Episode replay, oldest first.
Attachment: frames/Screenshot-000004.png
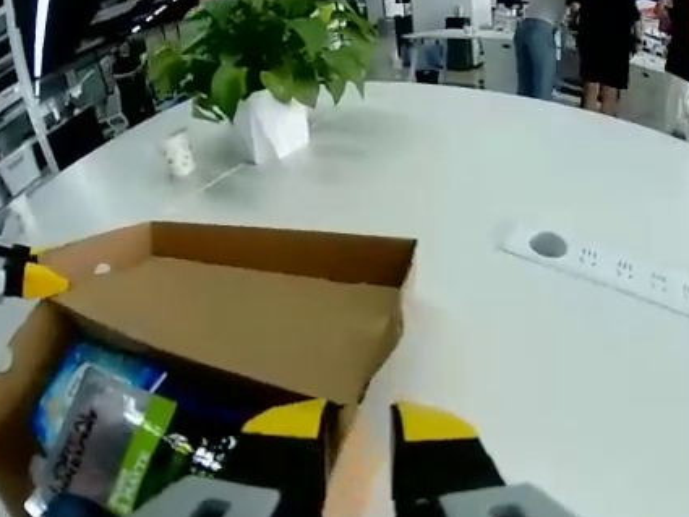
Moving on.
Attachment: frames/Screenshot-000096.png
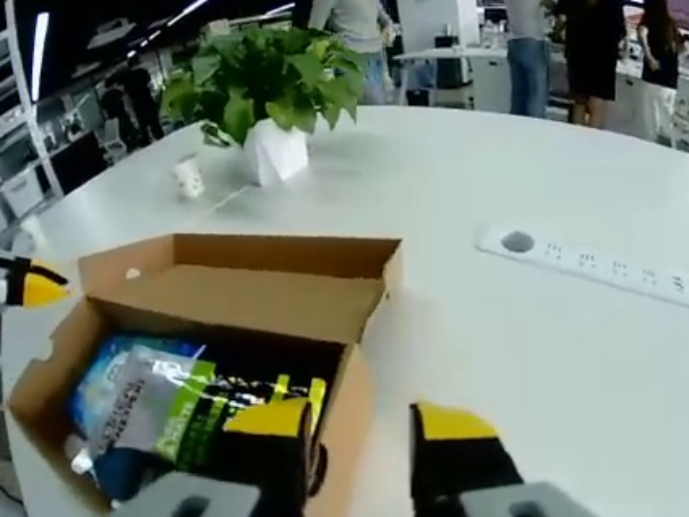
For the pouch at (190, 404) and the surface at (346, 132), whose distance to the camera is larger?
The surface at (346, 132).

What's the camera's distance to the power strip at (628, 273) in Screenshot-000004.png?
~24.9 centimetres.

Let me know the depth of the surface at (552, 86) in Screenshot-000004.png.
~197.8 centimetres.

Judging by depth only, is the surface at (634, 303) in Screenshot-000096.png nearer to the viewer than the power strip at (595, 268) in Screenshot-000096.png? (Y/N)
Y.

